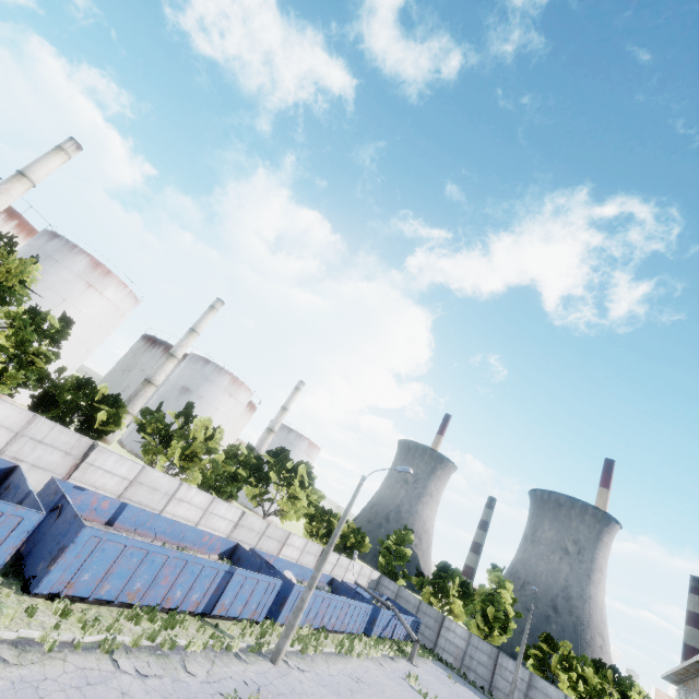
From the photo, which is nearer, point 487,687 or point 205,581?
point 205,581

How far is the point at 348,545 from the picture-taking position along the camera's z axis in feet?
137

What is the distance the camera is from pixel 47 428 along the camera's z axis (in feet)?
52.6

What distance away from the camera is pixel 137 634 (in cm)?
1211

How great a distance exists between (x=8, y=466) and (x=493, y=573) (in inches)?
1781

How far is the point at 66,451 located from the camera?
16.7m

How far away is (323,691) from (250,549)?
9184 millimetres

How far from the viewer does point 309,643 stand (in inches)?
750

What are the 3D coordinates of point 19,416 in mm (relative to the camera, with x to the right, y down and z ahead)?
(-14386, 2925, 15219)

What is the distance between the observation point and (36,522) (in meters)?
10.5

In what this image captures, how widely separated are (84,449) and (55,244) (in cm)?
3474

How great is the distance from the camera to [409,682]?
78.2 ft

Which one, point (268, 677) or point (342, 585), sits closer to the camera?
point (268, 677)

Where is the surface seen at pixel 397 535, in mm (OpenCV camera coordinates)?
(6410, 25125, 47156)

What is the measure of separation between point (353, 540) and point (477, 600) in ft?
49.6

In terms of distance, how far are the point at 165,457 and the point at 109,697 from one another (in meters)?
16.5

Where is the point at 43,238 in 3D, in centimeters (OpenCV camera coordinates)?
(-3512, -1271, 4006)

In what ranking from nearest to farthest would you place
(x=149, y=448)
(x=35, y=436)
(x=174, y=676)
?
(x=174, y=676) → (x=35, y=436) → (x=149, y=448)

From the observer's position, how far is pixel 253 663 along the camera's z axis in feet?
48.1

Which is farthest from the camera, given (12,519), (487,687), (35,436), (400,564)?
(400,564)

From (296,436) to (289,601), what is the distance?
5412 centimetres

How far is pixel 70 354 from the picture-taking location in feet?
135

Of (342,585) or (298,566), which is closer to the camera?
(298,566)
